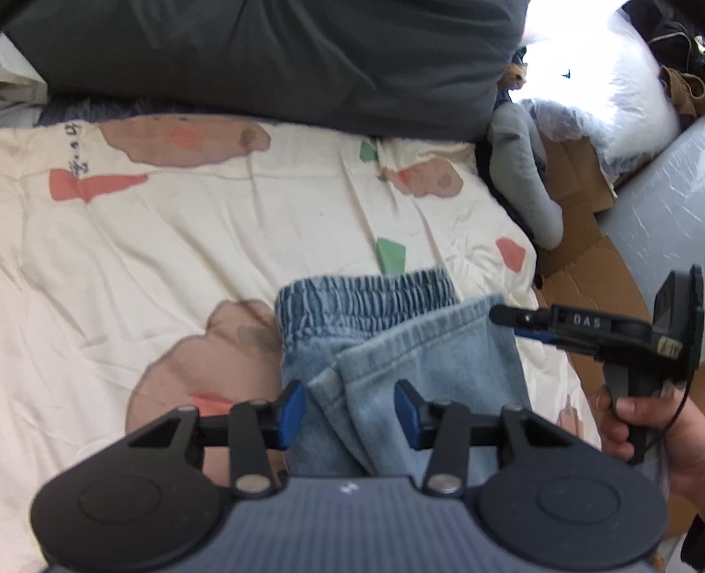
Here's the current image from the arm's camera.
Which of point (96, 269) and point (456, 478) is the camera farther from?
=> Point (96, 269).
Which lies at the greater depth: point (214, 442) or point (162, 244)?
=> Point (162, 244).
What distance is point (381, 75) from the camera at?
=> Around 35.2 cm.
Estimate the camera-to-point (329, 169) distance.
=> Around 37.5 cm.
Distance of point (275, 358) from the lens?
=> Around 22.2 cm.
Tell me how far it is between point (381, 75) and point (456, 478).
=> Around 45.4 cm.
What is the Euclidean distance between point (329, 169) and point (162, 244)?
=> Around 23.4 cm.
